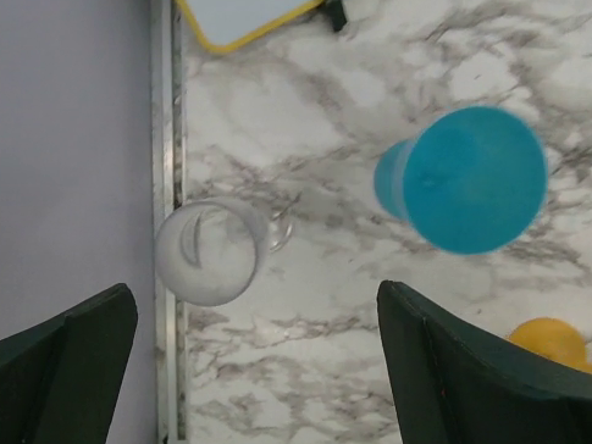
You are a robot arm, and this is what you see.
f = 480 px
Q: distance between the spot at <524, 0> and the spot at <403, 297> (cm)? It's about 39.7 cm.
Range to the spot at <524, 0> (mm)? About 418 mm.
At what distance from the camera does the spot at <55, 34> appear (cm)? Looks like 30.3 cm.
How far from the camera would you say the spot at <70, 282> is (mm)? I'd say 323 mm.
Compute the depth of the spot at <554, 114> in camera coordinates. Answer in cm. I'd estimate 42.5 cm.
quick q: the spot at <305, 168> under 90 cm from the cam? yes
